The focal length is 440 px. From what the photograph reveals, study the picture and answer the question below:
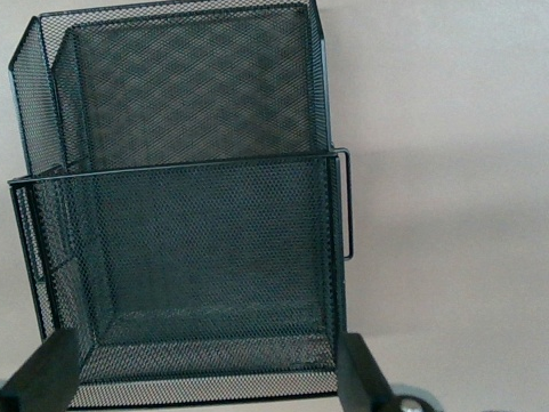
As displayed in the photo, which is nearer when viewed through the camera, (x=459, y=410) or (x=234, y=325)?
(x=234, y=325)

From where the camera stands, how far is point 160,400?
1.197ft

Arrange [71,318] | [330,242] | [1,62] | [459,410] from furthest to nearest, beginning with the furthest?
[459,410], [1,62], [71,318], [330,242]

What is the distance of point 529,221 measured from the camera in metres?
0.50

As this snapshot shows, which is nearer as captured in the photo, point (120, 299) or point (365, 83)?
point (365, 83)

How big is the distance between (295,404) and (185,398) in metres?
0.22

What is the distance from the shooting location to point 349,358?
135 mm

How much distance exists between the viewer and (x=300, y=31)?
44.0 cm

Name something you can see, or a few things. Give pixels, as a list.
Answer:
- black mesh basket (182, 192)

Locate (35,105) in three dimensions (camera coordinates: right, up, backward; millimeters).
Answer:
(-198, 83, -348)

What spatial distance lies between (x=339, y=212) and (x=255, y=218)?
0.500ft

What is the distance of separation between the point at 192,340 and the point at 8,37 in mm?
371

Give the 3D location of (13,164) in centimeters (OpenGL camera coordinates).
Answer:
(-28.7, 4.5, -46.2)

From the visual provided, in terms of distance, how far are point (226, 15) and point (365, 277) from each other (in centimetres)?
32.0

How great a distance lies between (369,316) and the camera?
0.52 m

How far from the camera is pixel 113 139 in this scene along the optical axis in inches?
18.11

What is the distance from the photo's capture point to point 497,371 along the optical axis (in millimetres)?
545

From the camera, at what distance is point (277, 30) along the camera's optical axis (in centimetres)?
43.9
